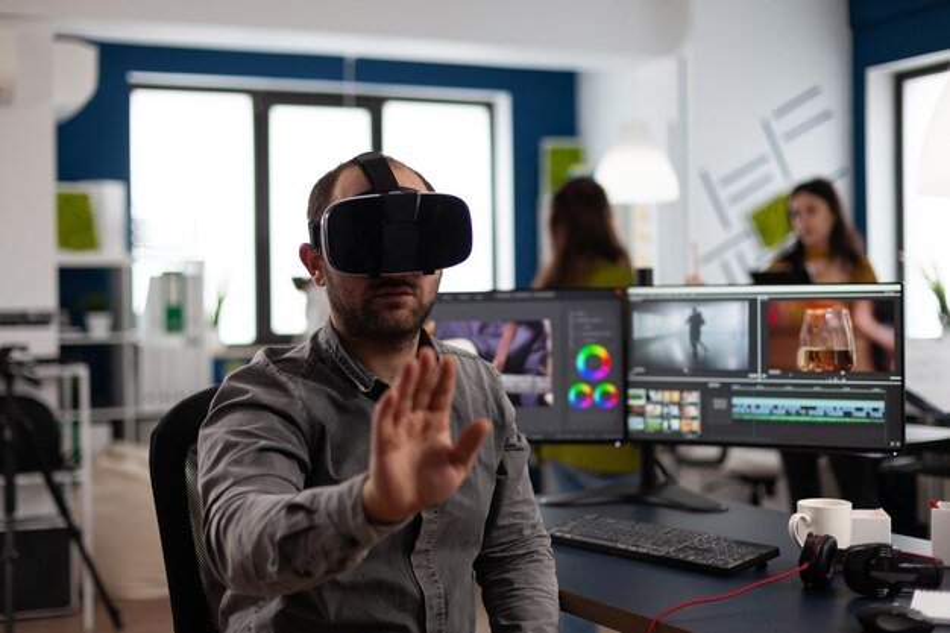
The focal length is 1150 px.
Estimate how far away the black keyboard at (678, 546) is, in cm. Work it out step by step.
Edges: (554, 526), (765, 566)
Actual size parallel to the image plane ≈ 37.3 cm
Apparent size = √((765 − 554)² + (566 − 526)²) = 215 px
Distance = focal length × actual size / apparent size = 1150 × 37.3 / 215 = 199.5 cm
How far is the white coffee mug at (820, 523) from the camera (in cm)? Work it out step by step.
Edges: (787, 524), (852, 524)
Actual size parallel to the image plane ≈ 10.6 cm
Apparent size = 852 − 787 = 65 px
Distance = focal length × actual size / apparent size = 1150 × 10.6 / 65 = 187.5 cm
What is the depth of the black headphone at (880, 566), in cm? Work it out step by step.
Edges: (799, 559), (942, 580)
Actual size parallel to the image plane ≈ 21.7 cm
Apparent size = √((942 − 799)² + (580 − 559)²) = 145 px
Distance = focal length × actual size / apparent size = 1150 × 21.7 / 145 = 172.1 cm
